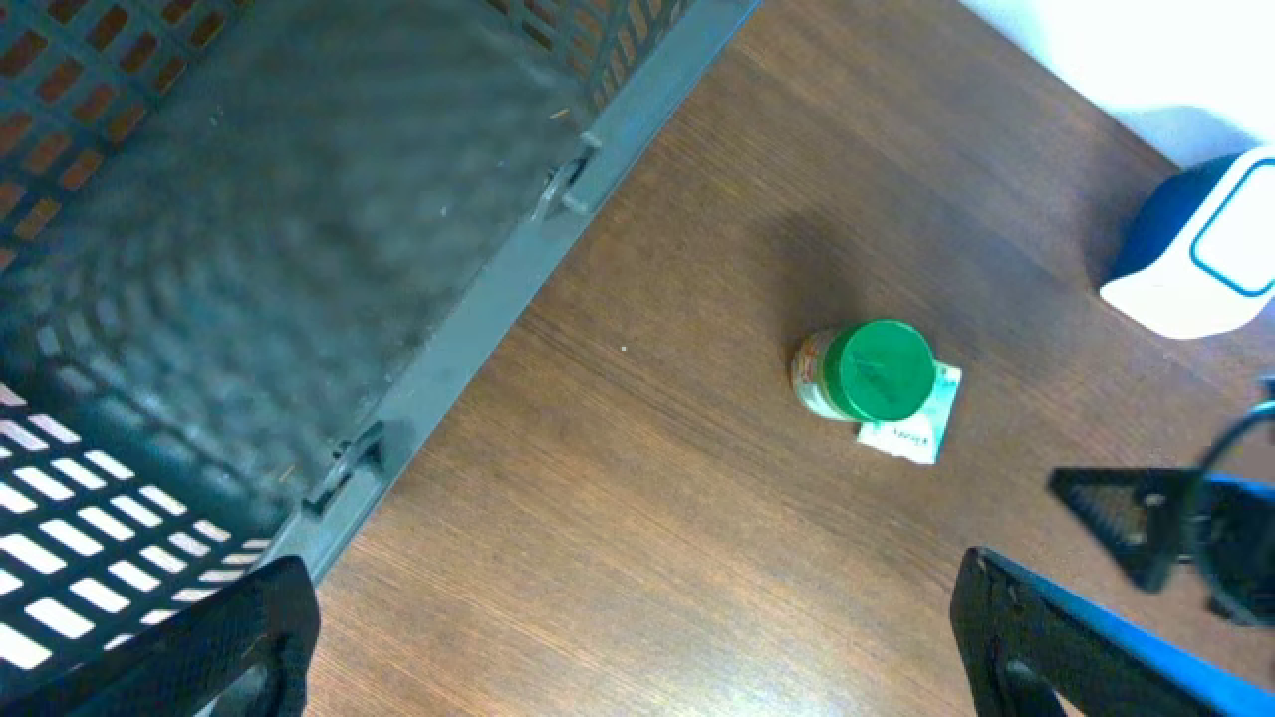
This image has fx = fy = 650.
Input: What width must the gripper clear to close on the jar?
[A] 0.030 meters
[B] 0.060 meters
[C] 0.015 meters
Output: B
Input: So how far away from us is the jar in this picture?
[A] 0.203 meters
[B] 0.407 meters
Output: B
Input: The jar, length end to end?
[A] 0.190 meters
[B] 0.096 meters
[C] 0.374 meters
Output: B
